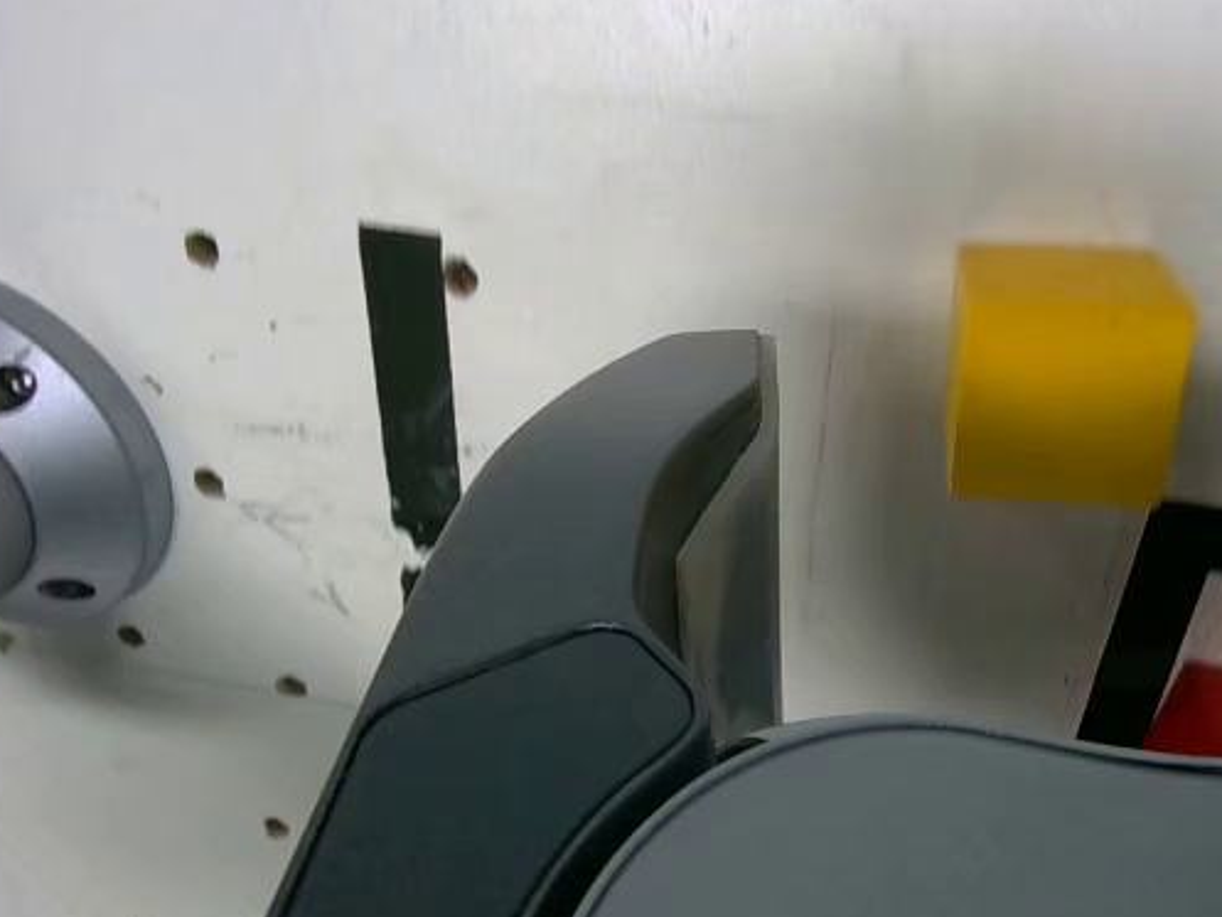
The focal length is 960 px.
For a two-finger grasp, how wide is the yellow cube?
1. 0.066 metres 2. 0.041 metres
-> 2.
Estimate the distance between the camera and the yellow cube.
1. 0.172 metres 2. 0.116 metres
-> 1.
